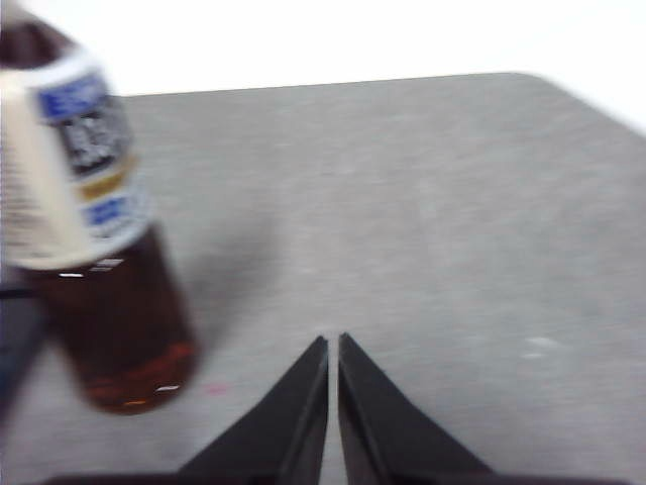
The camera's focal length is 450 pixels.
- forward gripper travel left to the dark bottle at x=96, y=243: 2.8 inches
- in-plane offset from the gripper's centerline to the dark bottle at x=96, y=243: Left by 3.8 inches and up by 0.1 inches
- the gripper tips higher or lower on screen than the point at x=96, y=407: Higher
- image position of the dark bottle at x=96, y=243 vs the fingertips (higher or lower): Higher
